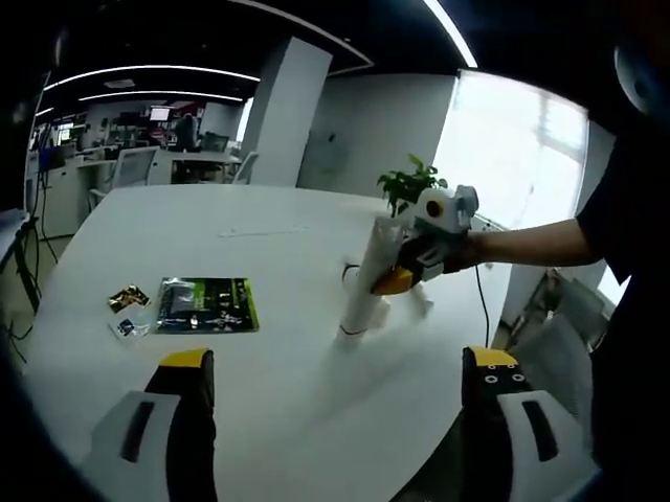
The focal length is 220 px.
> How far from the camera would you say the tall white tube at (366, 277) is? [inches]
The tall white tube at (366, 277) lies at roughly 9.6 inches from the camera.
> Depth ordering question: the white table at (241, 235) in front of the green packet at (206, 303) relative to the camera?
No
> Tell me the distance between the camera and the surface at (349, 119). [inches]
The camera is separated from the surface at (349, 119) by 126.9 inches.
